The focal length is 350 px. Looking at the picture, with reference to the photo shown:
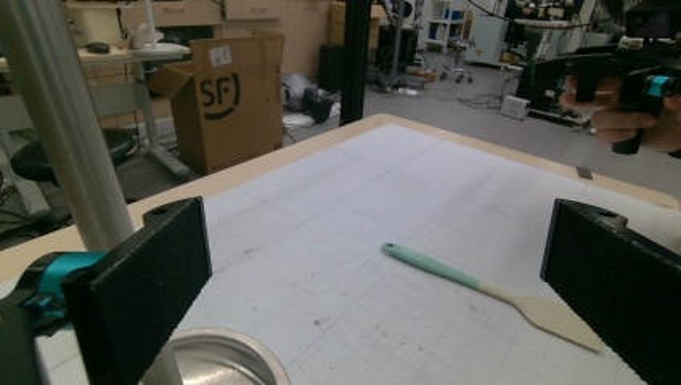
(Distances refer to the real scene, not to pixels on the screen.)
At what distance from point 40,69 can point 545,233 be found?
1.638 feet

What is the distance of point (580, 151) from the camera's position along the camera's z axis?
8.442 feet

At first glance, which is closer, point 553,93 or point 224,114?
point 224,114

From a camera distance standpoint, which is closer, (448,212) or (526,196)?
(448,212)

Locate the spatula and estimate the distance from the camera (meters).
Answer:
[474,284], 0.353 meters

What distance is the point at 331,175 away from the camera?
0.551 m

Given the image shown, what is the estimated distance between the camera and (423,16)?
14.017 feet

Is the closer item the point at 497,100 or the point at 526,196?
the point at 526,196

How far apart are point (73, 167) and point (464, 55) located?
503.2 centimetres

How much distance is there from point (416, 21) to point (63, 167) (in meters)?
4.452

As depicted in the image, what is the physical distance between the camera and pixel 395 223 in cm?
44.5

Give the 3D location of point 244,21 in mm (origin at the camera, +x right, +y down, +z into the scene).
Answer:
(-755, -1351, 2735)

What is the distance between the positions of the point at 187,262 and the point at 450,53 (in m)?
5.080

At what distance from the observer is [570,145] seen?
106.30 inches

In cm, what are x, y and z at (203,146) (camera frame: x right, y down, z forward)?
(-67.3, -22.5, 170.3)

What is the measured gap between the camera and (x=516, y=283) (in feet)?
1.186

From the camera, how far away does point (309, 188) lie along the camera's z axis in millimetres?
513

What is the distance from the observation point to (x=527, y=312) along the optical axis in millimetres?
326
